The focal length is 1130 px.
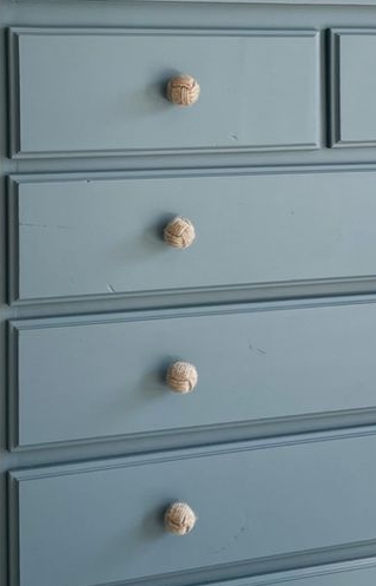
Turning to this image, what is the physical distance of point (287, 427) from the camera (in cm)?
166

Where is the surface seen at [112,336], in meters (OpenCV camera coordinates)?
(-0.10, 0.06, 1.55)

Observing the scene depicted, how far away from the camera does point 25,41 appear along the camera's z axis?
4.71 feet

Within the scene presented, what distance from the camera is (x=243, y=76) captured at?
1.54 metres

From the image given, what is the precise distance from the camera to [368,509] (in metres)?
1.71

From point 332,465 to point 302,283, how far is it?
0.90 ft

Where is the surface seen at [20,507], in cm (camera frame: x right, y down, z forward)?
(-22, 28, 155)

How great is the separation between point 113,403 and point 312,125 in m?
0.47

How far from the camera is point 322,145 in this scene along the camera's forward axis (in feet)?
5.24

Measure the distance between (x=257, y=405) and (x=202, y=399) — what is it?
8 centimetres

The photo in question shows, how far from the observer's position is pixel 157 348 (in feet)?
5.16

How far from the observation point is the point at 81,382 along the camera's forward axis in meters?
1.55

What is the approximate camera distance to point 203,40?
151cm

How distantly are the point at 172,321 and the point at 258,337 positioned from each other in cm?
13

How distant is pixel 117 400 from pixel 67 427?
74 millimetres

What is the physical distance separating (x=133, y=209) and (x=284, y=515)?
50 cm

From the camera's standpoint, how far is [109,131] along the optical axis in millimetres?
1490

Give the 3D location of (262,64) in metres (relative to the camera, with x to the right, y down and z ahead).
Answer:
(0.10, -0.32, 1.54)
